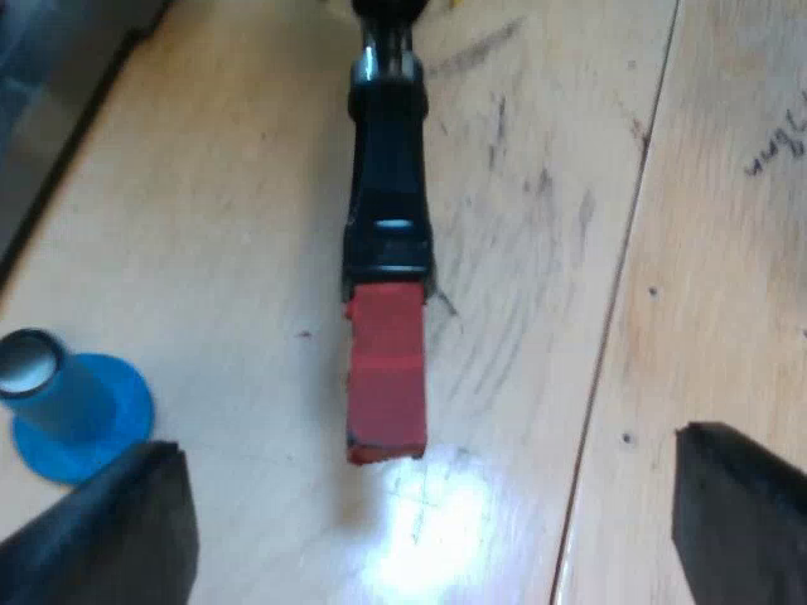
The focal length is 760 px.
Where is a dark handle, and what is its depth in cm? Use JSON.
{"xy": [385, 177], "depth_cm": 21.9}
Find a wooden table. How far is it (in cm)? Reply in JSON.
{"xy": [214, 189], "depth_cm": 34.6}
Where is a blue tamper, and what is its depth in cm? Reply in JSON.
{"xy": [76, 403], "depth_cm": 25.4}
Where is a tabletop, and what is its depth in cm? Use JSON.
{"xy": [706, 315], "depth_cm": 33.6}
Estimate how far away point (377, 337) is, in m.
0.20
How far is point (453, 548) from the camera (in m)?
0.29
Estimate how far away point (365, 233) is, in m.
0.21
